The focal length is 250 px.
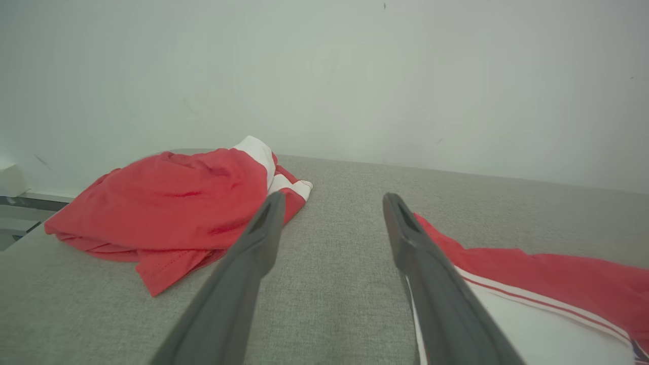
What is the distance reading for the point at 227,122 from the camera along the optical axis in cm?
55.5

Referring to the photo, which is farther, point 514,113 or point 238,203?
point 514,113

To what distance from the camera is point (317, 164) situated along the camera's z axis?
387mm

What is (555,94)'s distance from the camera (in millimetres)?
502

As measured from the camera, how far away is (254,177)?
0.242 metres

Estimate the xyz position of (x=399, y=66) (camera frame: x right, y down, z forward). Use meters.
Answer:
(0.150, -0.255, 0.487)

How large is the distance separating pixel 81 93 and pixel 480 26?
2.807 ft

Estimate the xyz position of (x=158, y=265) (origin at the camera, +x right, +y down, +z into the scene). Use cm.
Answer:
(-12.6, 5.5, 18.2)

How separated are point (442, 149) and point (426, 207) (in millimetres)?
338

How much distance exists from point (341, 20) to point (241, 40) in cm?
19.8

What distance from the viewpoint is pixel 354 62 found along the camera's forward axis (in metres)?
0.487

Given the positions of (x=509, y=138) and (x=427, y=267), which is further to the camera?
(x=509, y=138)

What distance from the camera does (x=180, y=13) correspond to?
1.481 ft

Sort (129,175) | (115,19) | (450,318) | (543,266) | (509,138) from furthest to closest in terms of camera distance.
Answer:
(509,138) → (115,19) → (129,175) → (543,266) → (450,318)

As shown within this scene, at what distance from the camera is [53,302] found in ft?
0.567

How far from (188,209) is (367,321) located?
0.595ft

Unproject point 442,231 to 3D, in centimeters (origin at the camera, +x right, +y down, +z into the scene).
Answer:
(12.5, 4.1, 26.0)

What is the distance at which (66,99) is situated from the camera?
1.760 feet

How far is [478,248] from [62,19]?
2.714ft

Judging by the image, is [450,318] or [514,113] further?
[514,113]

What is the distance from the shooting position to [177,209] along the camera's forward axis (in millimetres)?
224

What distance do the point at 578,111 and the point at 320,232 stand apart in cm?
66.9

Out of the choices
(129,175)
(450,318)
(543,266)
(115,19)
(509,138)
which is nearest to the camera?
(450,318)
